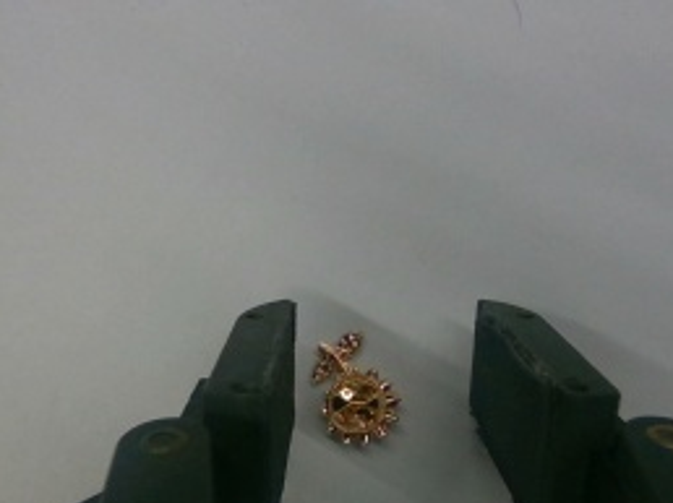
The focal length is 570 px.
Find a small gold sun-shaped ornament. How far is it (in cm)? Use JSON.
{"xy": [361, 400], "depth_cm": 11.1}
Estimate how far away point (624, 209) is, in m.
0.11
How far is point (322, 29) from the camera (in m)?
0.12
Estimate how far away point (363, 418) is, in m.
0.11
